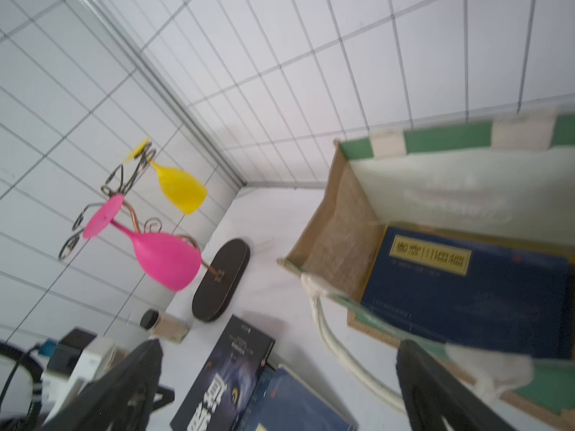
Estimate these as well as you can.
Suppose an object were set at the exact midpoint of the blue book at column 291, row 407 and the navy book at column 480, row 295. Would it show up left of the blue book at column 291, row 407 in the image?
no

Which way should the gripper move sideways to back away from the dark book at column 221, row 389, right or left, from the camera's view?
right

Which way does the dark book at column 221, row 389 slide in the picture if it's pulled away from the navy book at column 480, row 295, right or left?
left

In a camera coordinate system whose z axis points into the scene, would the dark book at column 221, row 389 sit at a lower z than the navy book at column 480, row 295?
no

